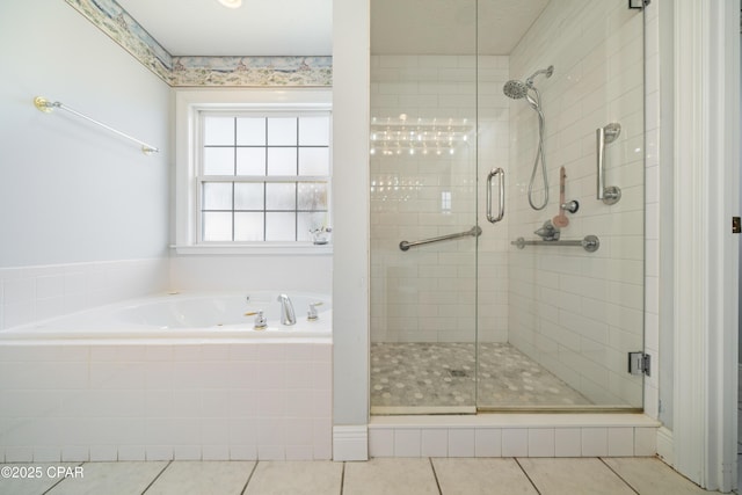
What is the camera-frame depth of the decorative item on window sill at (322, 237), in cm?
226.8
